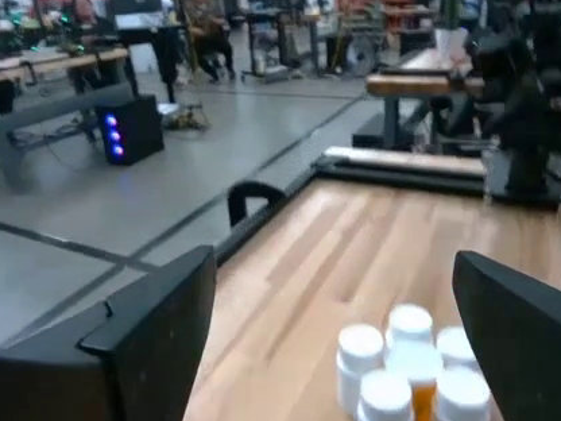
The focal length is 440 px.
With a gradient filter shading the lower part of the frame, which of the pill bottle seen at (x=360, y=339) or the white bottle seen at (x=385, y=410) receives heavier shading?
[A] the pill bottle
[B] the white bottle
[B] the white bottle
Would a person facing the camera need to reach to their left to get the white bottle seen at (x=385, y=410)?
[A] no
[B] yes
[B] yes
